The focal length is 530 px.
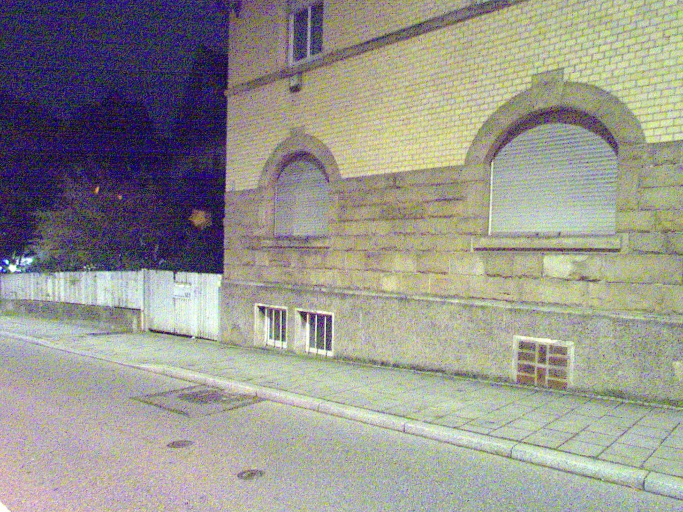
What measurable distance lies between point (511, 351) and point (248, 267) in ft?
18.7

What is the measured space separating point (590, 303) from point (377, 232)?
3.36m

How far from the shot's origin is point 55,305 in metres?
17.7

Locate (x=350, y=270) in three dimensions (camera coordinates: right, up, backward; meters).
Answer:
(0.16, -0.23, -8.60)

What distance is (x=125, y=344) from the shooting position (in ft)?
38.5

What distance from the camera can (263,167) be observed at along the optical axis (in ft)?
33.7

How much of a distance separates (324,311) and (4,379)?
4.84 metres

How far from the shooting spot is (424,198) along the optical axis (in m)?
7.55

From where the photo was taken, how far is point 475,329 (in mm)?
6856

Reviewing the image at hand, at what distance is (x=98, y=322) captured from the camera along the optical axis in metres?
15.3

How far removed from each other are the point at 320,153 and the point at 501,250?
12.5ft

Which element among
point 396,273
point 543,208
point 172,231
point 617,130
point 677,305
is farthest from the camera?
point 172,231

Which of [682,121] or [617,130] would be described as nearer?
[682,121]

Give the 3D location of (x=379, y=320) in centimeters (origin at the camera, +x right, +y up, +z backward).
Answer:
(58, -95, -803)

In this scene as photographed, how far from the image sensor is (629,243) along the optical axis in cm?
559

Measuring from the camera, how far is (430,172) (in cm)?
749

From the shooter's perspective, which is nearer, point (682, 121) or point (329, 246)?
point (682, 121)

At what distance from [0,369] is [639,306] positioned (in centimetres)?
963

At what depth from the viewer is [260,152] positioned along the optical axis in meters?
10.4

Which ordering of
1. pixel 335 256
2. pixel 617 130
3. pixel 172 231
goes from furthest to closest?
1. pixel 172 231
2. pixel 335 256
3. pixel 617 130

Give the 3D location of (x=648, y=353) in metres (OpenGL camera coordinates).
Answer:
(3.21, -0.99, -5.36)

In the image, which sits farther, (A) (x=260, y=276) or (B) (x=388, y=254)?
(A) (x=260, y=276)

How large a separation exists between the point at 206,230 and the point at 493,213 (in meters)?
22.6
